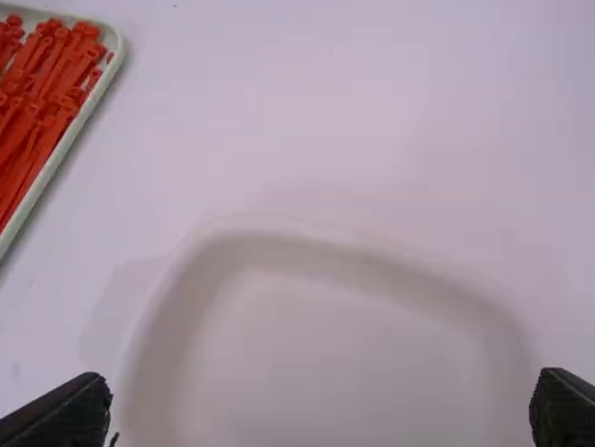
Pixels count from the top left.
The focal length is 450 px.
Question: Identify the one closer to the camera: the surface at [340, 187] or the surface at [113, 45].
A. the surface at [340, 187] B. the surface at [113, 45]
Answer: A.

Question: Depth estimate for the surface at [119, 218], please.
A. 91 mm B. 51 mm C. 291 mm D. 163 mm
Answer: C.

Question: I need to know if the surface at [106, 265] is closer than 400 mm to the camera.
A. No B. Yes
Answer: B.

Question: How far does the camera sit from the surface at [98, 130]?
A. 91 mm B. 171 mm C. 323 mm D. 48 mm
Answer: C.

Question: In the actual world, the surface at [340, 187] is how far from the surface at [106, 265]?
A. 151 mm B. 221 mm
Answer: A.

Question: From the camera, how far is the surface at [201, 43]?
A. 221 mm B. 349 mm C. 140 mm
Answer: B.

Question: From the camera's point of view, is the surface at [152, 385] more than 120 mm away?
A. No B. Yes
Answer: B.

